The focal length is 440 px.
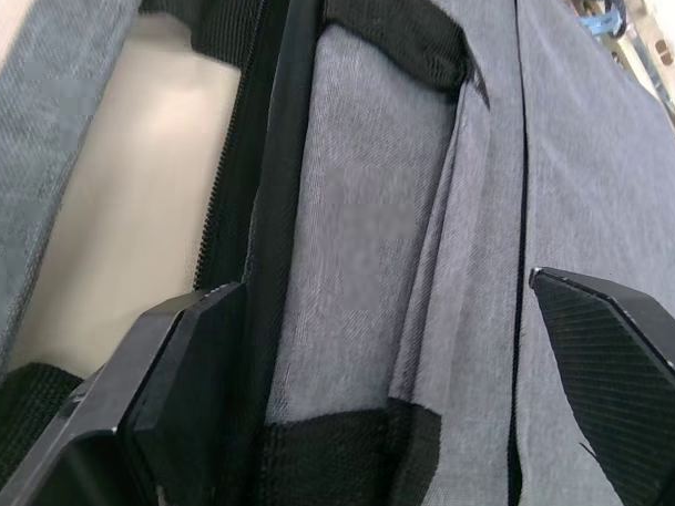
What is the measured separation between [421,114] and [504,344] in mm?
80

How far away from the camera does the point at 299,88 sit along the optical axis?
0.395 feet

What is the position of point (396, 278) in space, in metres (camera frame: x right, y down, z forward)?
(0.016, 0.007, 0.120)

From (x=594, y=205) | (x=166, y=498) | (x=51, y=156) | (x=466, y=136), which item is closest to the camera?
(x=166, y=498)

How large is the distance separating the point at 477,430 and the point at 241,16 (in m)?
0.14

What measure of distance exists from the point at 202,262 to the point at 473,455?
0.09 meters

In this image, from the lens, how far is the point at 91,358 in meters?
0.09

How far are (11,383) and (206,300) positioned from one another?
1.51 inches

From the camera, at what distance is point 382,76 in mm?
136

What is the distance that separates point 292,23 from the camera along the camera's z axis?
4.95 inches

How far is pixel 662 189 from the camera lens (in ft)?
0.87

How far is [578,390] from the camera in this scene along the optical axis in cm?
8.2

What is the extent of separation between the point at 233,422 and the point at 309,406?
1.7 centimetres

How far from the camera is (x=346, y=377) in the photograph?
0.335ft

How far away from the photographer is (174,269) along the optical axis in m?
0.10

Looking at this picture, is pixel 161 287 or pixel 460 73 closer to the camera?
pixel 161 287

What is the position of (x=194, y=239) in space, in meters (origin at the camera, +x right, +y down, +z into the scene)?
(-0.035, -0.003, 0.105)

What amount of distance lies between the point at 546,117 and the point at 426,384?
15.7 centimetres

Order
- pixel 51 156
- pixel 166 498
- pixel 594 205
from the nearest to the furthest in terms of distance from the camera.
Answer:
pixel 166 498 < pixel 51 156 < pixel 594 205

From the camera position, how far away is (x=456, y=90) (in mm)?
158

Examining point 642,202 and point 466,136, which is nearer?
point 466,136

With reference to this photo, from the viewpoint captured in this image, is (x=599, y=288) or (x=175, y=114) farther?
(x=175, y=114)

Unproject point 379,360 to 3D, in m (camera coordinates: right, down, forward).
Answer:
(0.011, 0.027, 0.109)
